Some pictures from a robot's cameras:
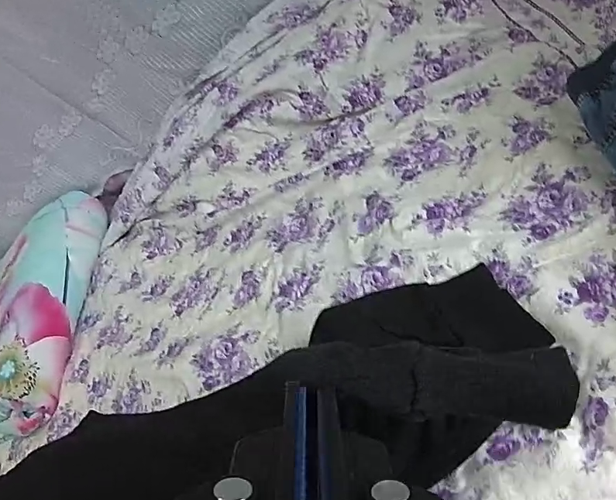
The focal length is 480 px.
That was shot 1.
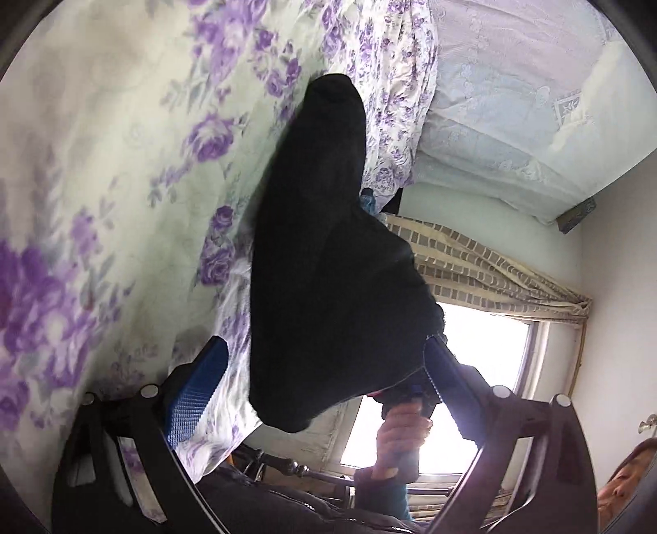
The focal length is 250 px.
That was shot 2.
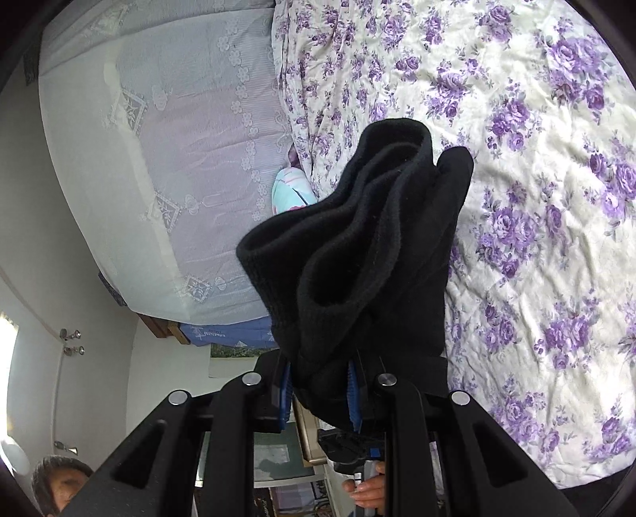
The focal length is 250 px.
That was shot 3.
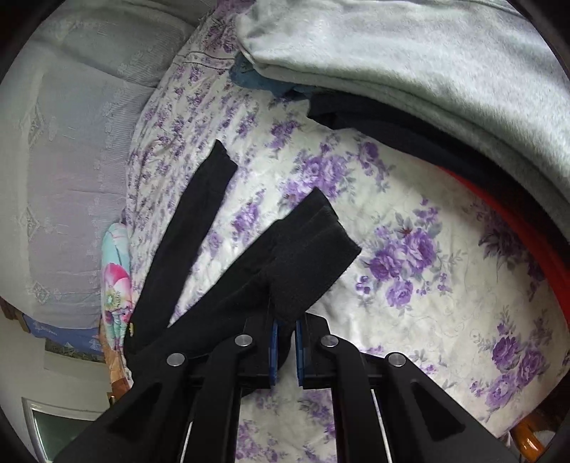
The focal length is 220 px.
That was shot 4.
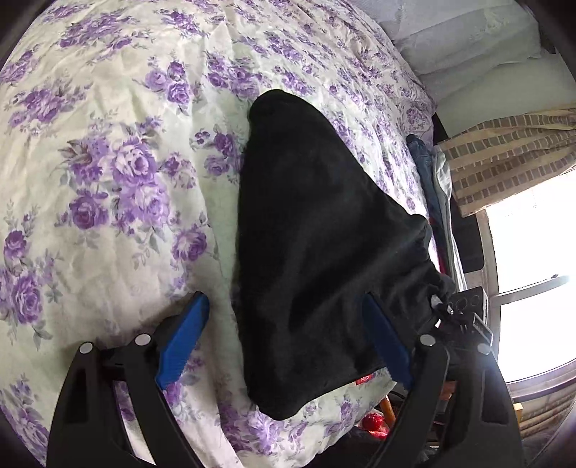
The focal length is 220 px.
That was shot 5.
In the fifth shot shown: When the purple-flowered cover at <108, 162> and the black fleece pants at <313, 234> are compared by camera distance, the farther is the black fleece pants.
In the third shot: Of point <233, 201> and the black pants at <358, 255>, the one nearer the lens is the black pants at <358, 255>.
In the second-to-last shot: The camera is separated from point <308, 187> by 7.0 inches.
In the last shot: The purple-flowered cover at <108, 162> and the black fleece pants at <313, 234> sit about 5.1 inches from each other.
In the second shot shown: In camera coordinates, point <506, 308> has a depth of 38.7 inches.
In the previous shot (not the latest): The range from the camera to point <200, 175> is 12.7 inches.
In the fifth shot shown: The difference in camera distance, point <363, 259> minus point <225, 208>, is 1.0 inches.
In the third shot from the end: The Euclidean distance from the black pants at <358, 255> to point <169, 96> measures 33.1 inches.
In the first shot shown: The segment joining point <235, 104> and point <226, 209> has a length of 5.4 inches.
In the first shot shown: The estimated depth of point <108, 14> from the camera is 23.7 inches.
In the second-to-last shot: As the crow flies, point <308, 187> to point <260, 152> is 3.9 inches.
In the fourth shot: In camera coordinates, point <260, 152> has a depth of 9.5 inches.
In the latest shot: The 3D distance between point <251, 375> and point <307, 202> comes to 4.4 inches.
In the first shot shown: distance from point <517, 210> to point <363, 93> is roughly 10.2 inches
